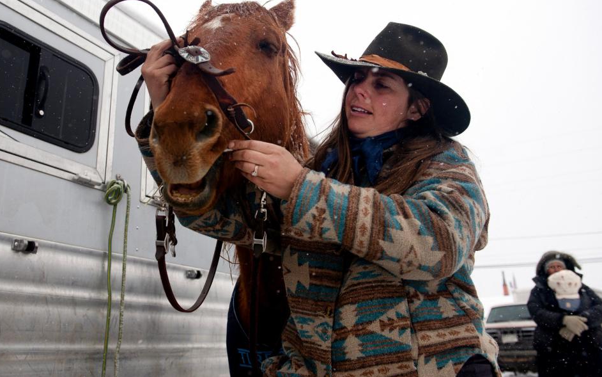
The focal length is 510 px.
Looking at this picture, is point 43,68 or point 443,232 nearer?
point 443,232

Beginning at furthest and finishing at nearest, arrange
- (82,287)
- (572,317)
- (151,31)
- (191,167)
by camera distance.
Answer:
(572,317), (151,31), (82,287), (191,167)

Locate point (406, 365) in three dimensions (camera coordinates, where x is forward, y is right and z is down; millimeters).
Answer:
(1643, 340, 569)

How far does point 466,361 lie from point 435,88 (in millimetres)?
1098

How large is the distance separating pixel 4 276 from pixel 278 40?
1.65 m

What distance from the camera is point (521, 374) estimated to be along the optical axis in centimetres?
935

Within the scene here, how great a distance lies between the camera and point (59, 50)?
2945mm

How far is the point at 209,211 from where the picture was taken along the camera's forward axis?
6.70 ft

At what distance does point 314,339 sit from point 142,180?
78.4 inches

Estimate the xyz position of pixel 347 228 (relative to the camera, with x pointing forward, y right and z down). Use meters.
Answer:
(1.54, 0.14, 0.12)

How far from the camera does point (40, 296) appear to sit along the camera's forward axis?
2.51m

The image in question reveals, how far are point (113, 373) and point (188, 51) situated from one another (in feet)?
6.37

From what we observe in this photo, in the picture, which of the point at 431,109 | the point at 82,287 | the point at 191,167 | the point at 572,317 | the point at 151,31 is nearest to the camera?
the point at 191,167

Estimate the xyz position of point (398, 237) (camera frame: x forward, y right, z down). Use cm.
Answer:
(155, 30, 15)

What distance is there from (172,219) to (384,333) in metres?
0.95

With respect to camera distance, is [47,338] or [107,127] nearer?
[47,338]

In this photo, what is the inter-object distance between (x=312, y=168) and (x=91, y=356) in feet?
5.14

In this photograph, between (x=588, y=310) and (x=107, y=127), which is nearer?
(x=107, y=127)

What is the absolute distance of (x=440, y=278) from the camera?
5.37 ft

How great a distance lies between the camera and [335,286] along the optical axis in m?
1.83

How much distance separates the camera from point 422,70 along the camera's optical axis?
2.25 metres

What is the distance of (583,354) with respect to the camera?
525cm

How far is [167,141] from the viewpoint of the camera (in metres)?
1.51
